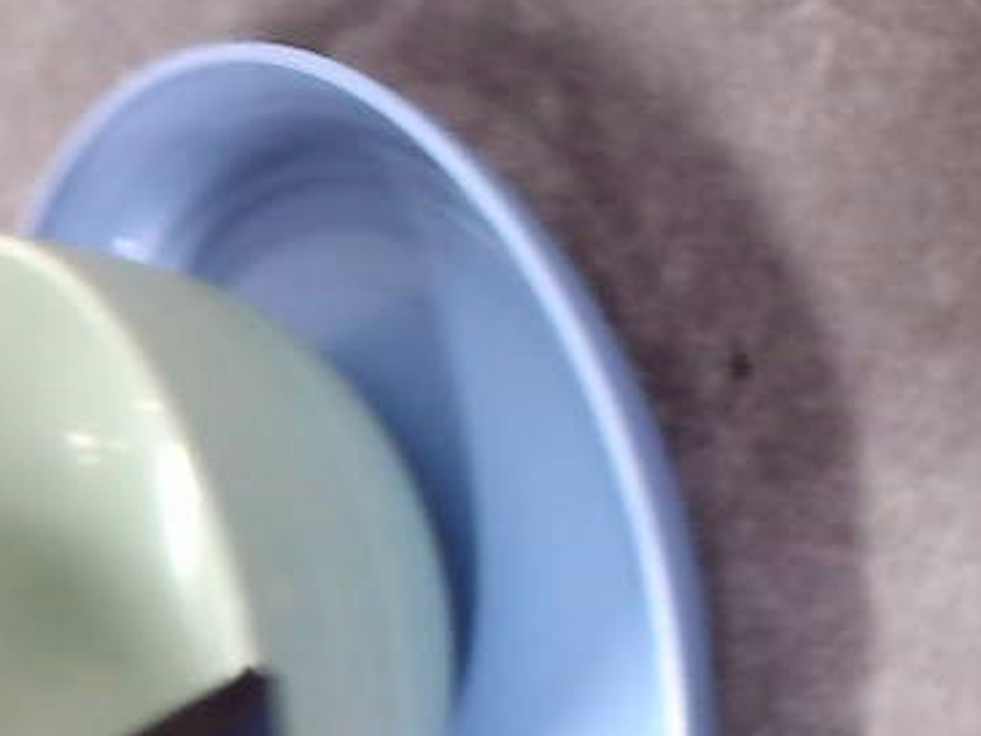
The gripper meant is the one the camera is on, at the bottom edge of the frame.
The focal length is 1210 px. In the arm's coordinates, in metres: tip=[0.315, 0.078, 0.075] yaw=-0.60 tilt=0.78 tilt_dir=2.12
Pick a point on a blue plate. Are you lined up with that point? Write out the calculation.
Blue plate: pixel (257, 171)
Spot straight below the gripper: (909, 622)
Error right in the image ≈ -0.130 m
Error up in the image ≈ 0.065 m
Image right, in the arm's axes = (cos(yaw), sin(yaw)) = (cos(-0.60), sin(-0.60)) = (0.825, -0.565)
Image up, in the arm's axes = (-sin(yaw), cos(yaw)) = (0.565, 0.825)
Move = error right × image right + error up × image up = -0.130 × (0.825, -0.565) + 0.065 × (0.565, 0.825) = (-0.071, 0.127) m
Target = tip + move = (0.315, 0.078) + (-0.071, 0.127) = (0.244, 0.205) m
Length of the move = √((-0.071)² + 0.127²) = 0.145 m
Lined up (within 0.02 m)? 0.145 ≥ 0.02, so no
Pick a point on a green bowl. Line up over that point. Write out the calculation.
Green bowl: pixel (119, 497)
Spot straight below the gripper: (909, 622)
Error right in the image ≈ -0.162 m
Error up in the image ≈ 0.002 m
Image right, in the arm's axes = (cos(yaw), sin(yaw)) = (cos(-0.60), sin(-0.60)) = (0.825, -0.565)
Image up, in the arm's axes = (-sin(yaw), cos(yaw)) = (0.565, 0.825)
Move = error right × image right + error up × image up = -0.162 × (0.825, -0.565) + 0.002 × (0.565, 0.825) = (-0.133, 0.093) m
Target = tip + move = (0.315, 0.078) + (-0.133, 0.093) = (0.182, 0.171) m
Length of the move = √((-0.133)² + 0.093²) = 0.162 m
Already lined up (within 0.02 m)? 0.162 ≥ 0.02, so no
